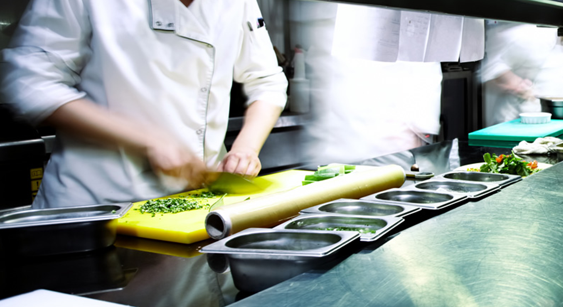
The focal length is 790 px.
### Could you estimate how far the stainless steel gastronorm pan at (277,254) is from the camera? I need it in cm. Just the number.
106.7

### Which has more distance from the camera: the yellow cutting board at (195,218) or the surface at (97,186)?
surface at (97,186)

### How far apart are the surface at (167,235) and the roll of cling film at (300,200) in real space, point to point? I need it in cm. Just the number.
23.9

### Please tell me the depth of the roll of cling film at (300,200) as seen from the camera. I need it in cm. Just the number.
138.6

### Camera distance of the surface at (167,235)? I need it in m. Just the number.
1.347

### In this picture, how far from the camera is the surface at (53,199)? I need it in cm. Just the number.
178.9

